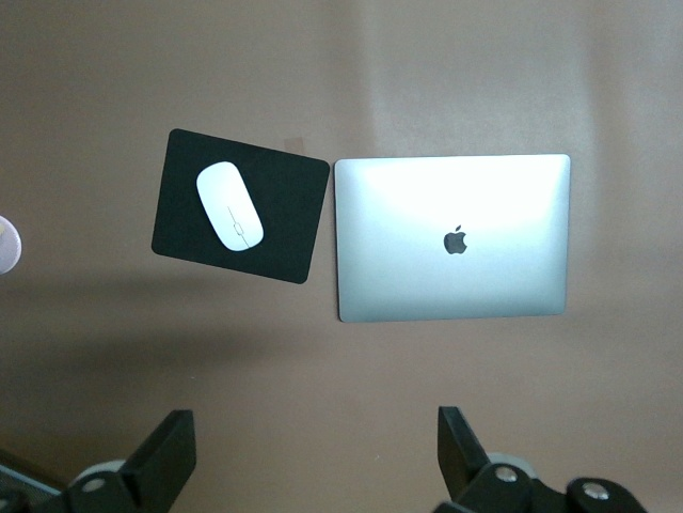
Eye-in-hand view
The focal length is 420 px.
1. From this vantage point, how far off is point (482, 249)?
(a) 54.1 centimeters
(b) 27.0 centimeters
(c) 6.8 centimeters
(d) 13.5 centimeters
a
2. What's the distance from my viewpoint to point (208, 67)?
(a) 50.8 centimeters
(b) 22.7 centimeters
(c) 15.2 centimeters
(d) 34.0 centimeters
a
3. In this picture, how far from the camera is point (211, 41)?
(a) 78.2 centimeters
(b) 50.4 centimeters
b
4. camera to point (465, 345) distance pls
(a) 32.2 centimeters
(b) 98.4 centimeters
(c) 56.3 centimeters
c
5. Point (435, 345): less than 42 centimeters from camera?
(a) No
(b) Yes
a
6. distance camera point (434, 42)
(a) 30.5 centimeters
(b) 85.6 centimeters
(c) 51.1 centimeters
c
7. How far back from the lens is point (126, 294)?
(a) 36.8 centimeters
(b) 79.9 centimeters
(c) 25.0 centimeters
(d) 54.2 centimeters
d
